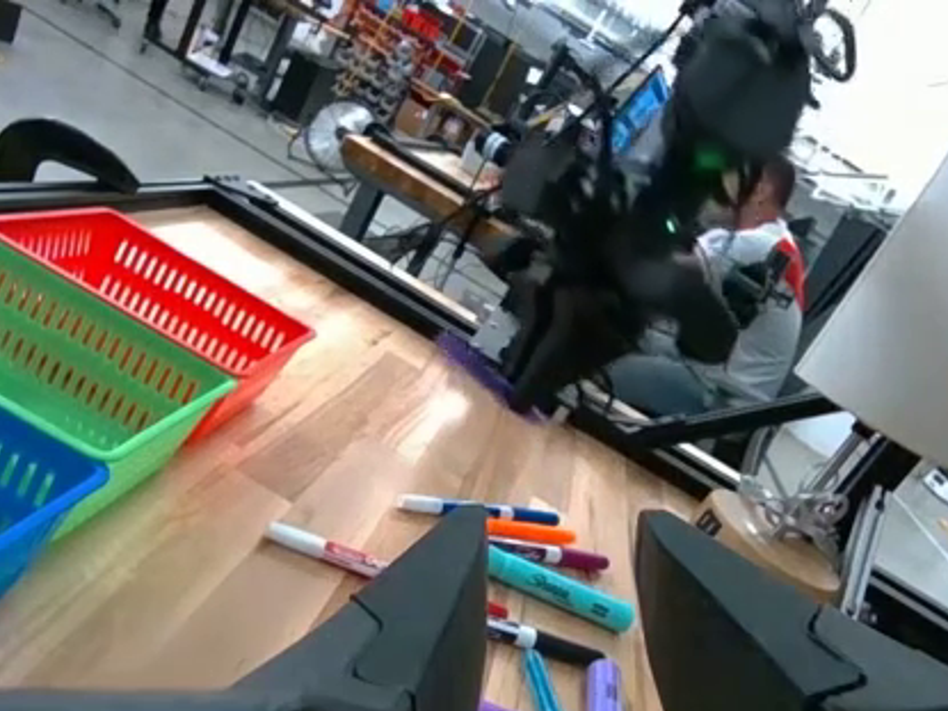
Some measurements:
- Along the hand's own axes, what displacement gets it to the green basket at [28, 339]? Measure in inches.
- In the end effector's frame, the offset from the fingertips to the green basket at [28, 339] is 9.8 in left, 1.3 in down and 10.2 in forward.
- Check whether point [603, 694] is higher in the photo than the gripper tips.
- No.
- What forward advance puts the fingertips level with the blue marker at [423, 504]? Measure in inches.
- I'd say 12.8 in.
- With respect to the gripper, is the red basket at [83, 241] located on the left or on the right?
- I'm going with left.
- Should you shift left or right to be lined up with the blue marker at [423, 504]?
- Left, I think.
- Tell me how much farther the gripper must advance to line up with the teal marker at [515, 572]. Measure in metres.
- The teal marker at [515, 572] is 0.291 m ahead.
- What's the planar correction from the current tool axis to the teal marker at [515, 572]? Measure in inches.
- The alignment correction needed for the teal marker at [515, 572] in the gripper frame is 0.3 in left and 7.3 in down.
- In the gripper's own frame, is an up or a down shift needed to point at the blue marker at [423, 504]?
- In the gripper frame, the vertical direction toward the blue marker at [423, 504] is down.
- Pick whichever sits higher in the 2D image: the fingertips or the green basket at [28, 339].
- In the 2D image, the green basket at [28, 339] appears higher than the fingertips.
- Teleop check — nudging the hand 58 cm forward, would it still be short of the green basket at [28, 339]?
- no
